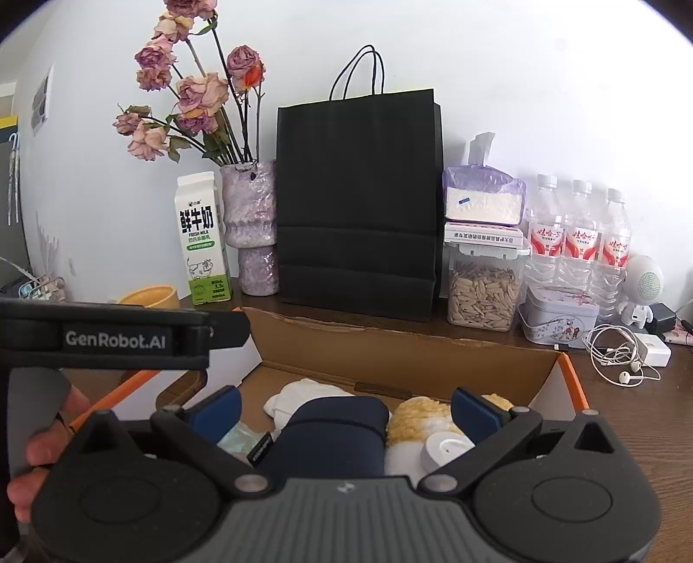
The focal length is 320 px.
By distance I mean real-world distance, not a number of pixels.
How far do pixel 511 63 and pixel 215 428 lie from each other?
0.583m

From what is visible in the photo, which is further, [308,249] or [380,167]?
[308,249]

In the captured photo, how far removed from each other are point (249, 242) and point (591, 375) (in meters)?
0.540

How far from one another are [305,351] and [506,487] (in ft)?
0.948

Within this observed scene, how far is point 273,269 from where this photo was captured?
1.829 ft

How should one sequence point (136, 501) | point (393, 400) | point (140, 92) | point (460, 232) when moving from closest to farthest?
point (136, 501) → point (393, 400) → point (460, 232) → point (140, 92)

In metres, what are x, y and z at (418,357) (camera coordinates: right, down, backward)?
(0.063, 0.040, -0.283)

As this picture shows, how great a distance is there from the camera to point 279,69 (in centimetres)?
47.9

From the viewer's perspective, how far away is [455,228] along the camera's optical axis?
13.90 inches

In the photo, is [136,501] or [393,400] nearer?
[136,501]

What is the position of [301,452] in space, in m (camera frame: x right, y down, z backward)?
(-0.025, 0.074, -0.158)

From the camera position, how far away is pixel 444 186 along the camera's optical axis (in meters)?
0.363

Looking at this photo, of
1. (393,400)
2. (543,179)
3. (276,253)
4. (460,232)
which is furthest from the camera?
(276,253)

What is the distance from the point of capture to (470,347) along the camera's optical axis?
260 mm

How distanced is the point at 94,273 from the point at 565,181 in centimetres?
153.5

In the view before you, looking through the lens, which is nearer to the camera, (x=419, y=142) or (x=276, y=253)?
(x=419, y=142)

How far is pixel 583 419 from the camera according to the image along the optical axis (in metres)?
0.071

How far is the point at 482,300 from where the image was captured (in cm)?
40.9

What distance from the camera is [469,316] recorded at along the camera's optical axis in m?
0.425

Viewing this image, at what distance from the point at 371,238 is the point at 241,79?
30.5cm

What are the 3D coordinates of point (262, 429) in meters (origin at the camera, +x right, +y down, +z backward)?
(-0.075, 0.103, -0.265)

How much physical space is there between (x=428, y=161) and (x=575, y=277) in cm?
28.3

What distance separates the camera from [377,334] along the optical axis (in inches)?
11.38
